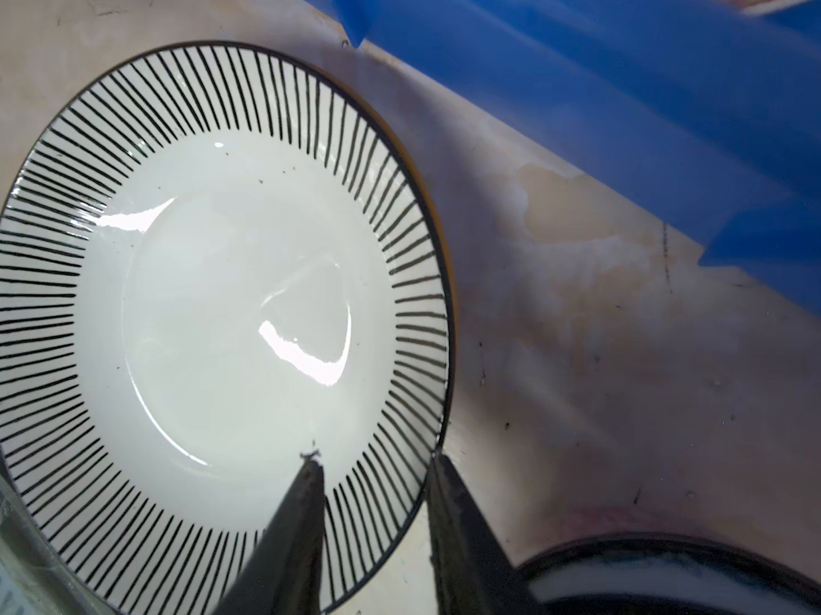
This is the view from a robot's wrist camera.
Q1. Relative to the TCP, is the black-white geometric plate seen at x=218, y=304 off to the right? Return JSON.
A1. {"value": false}

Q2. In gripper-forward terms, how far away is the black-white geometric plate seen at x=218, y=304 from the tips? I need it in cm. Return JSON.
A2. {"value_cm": 9.3}

